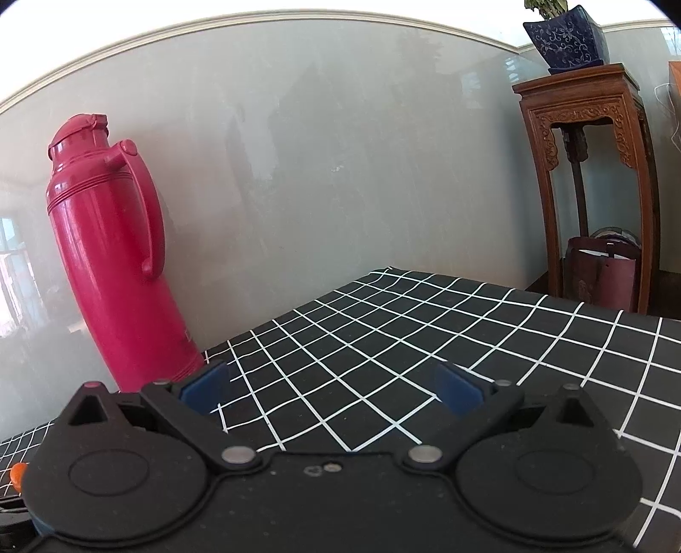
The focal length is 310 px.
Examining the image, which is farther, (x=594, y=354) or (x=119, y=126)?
(x=119, y=126)

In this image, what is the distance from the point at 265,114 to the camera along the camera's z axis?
1.504ft

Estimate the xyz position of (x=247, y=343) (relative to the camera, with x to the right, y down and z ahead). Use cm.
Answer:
(-12.1, 7.6, 42.9)

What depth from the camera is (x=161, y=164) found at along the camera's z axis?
40.0 cm

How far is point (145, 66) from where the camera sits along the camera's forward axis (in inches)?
13.80

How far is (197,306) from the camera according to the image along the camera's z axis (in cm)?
45.5

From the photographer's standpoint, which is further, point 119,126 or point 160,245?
point 119,126

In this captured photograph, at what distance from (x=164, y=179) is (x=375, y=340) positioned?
0.38 m

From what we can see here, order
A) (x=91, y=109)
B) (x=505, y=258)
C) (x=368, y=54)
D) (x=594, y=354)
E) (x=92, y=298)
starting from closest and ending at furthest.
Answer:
(x=594, y=354), (x=92, y=298), (x=91, y=109), (x=368, y=54), (x=505, y=258)

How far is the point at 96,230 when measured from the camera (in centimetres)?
28.1

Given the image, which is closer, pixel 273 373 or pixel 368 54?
pixel 273 373

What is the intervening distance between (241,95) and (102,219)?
305 mm

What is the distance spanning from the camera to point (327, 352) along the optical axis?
1.127 feet

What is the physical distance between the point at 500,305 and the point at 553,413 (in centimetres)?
27.4

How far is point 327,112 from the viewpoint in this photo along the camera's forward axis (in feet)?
1.65

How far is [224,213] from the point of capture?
457 millimetres

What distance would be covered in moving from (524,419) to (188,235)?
18.45 inches

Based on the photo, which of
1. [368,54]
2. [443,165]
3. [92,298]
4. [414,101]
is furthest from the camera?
[443,165]

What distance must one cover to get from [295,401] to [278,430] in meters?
0.04

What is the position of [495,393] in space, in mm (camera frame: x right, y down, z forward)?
(47, 30, 79)

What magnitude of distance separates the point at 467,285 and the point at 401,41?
22.90 inches

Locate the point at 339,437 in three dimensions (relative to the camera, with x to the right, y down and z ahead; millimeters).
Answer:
(4, 109, 215)

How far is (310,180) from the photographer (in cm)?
50.9
